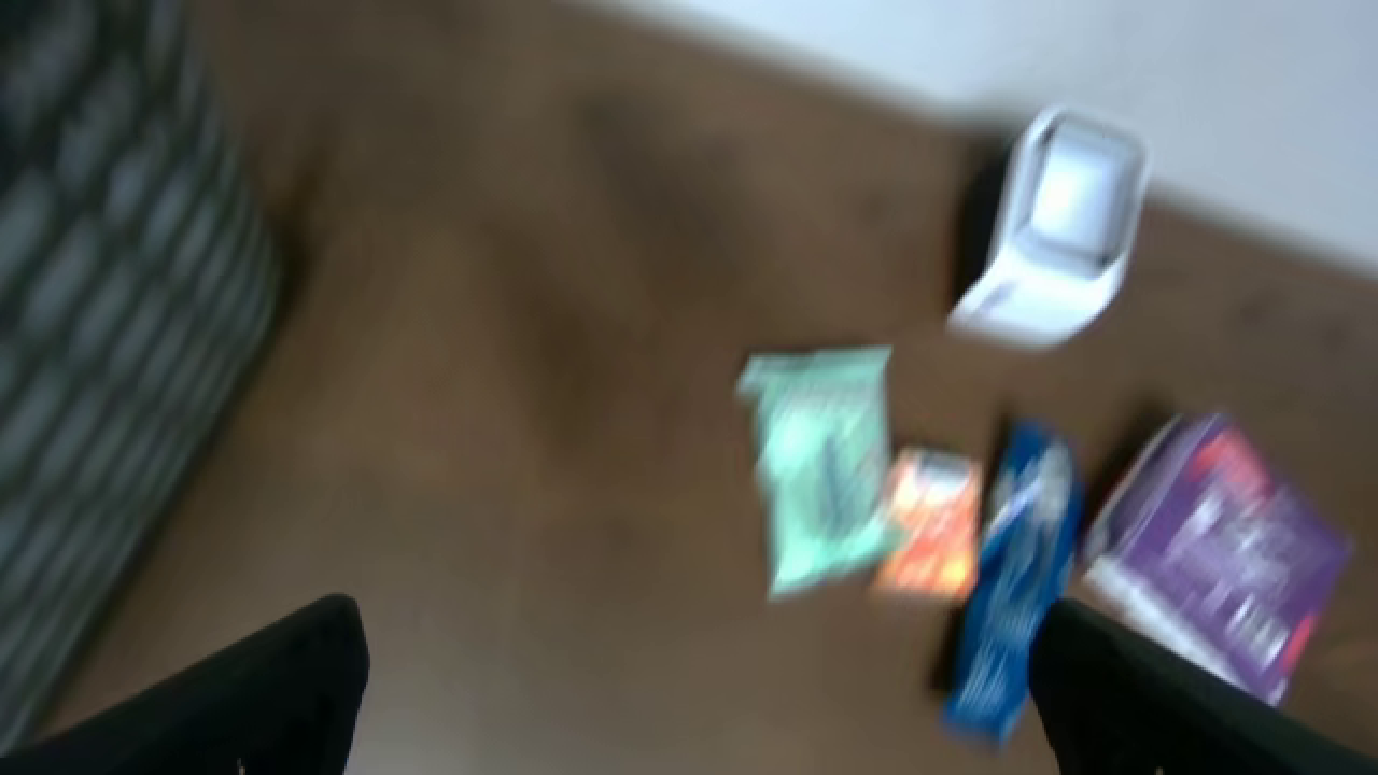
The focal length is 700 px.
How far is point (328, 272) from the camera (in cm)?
38.1
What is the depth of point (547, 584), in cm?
36.9
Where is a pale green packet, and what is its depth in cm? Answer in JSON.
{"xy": [814, 390], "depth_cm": 43.4}
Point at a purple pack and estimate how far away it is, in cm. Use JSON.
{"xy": [1217, 558], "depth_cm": 41.7}
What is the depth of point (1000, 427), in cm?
47.3
